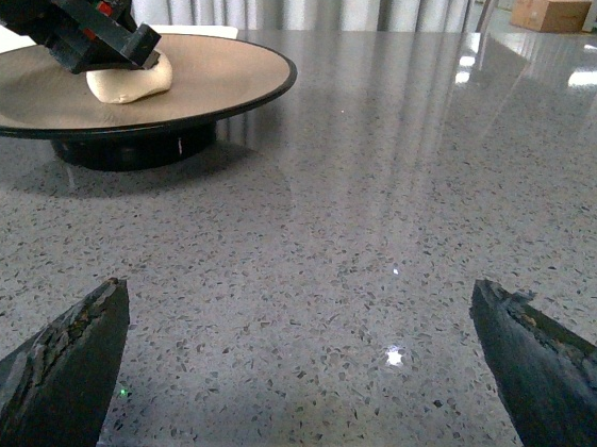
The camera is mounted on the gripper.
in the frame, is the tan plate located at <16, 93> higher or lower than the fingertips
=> higher
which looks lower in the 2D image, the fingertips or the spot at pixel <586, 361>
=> the spot at pixel <586, 361>
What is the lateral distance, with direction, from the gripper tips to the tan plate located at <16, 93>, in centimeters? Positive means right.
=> -16.9
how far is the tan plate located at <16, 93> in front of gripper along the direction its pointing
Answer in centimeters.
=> 20.0
